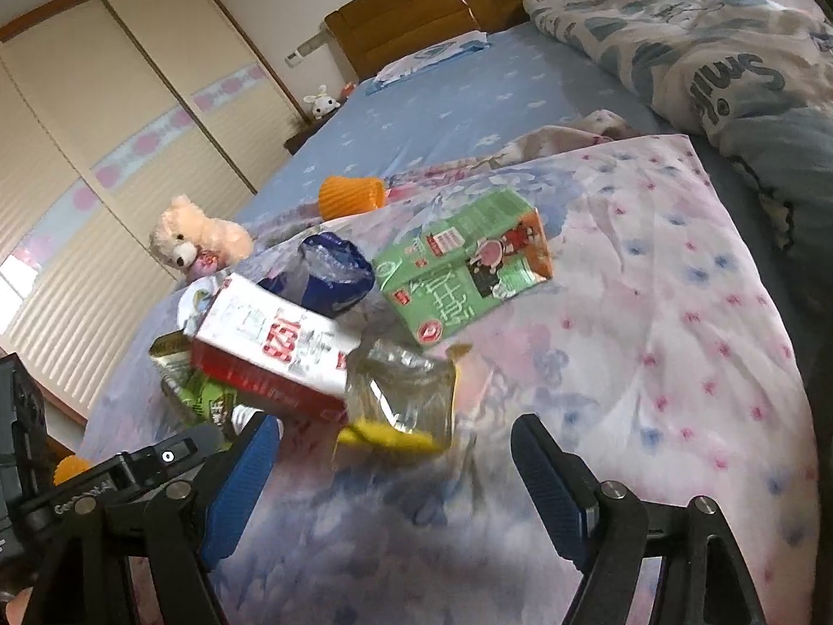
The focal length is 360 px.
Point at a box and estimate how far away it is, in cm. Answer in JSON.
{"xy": [444, 276], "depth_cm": 17.0}
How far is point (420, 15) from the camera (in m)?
1.50
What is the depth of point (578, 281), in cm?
16.7
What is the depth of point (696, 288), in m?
0.12
